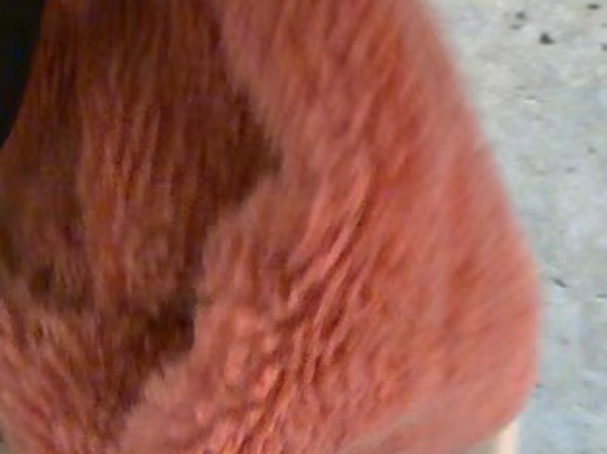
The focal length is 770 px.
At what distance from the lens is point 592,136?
0.506 metres

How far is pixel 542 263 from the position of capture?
20.68 inches

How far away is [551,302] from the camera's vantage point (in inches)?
20.80

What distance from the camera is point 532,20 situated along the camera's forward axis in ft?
1.643

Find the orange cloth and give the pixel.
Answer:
(279,250)

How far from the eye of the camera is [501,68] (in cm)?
51.0

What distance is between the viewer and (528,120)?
512 millimetres

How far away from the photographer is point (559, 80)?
504 mm
